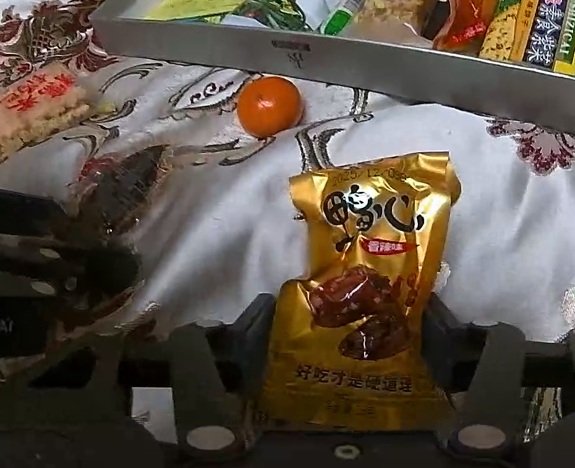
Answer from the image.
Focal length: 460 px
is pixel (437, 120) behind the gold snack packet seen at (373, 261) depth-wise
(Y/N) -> Y
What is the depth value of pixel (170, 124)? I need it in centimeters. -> Roughly 23.4 cm.
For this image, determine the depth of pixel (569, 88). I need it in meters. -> About 0.173 m.
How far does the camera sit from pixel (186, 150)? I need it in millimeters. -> About 221 mm from the camera.
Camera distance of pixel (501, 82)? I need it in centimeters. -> Around 19.0 cm.
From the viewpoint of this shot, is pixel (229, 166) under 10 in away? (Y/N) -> Y
